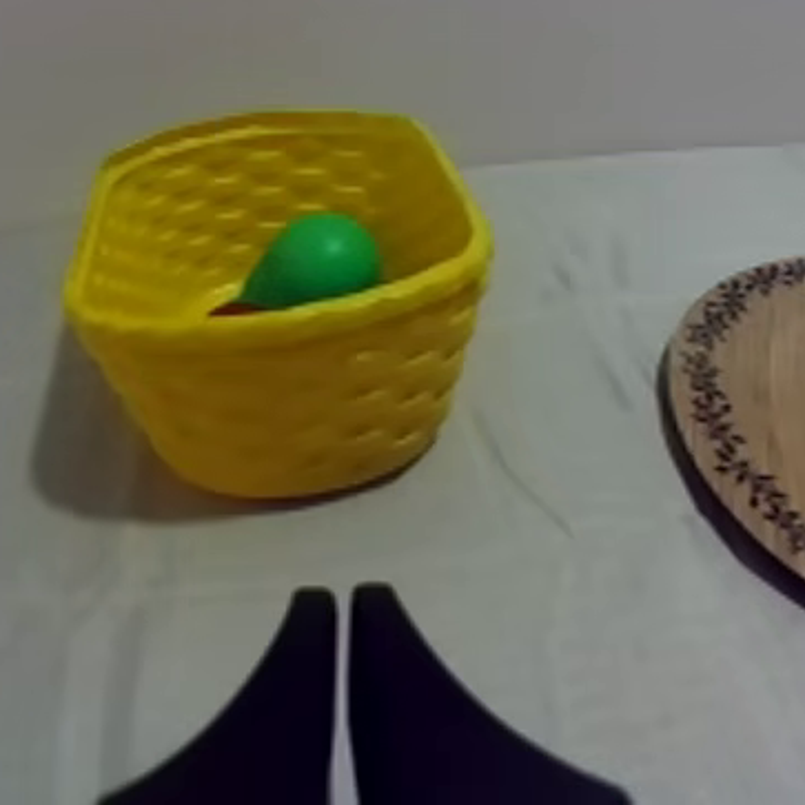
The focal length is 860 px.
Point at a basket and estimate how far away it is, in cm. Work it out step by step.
Pixel: (287, 380)
Opposite edges: (63, 304), (480, 304)
Apparent span = 480 − 63 = 417 px
Real span ≈ 16.9 cm
Distance = focal length × real span ÷ apparent span = 860 × 16.9 ÷ 417 = 34.9 cm
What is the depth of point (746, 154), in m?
0.631
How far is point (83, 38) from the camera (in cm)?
58.3
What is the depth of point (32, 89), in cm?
60.2
